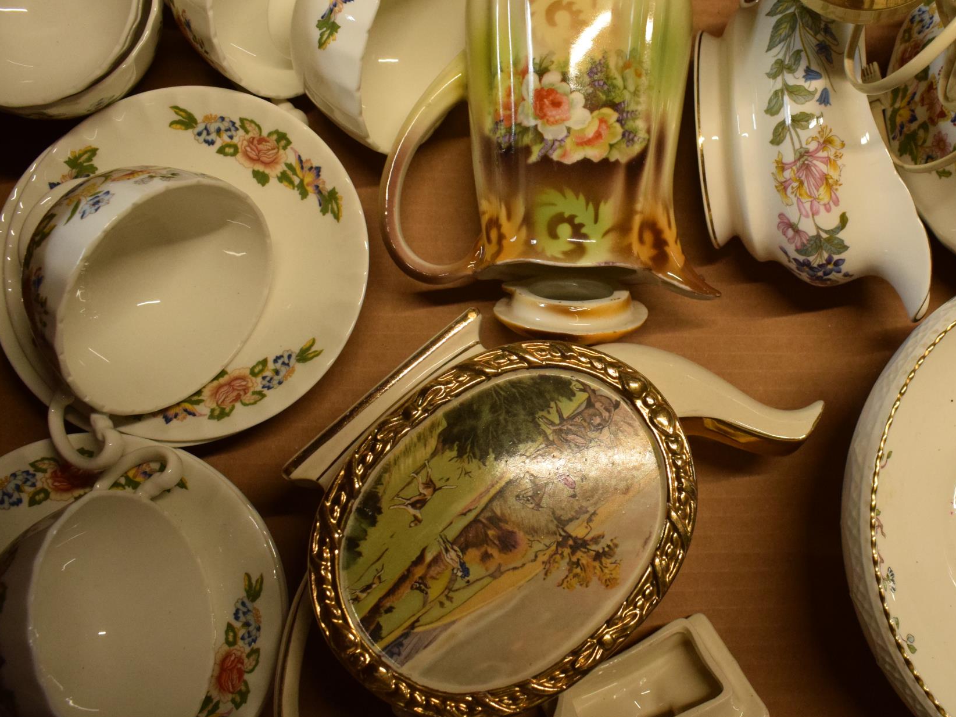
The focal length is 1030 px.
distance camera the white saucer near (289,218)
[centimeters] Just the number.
39.1
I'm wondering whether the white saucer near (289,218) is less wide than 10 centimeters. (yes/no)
no
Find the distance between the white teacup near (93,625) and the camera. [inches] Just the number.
13.1
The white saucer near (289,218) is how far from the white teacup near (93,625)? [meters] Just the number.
0.155
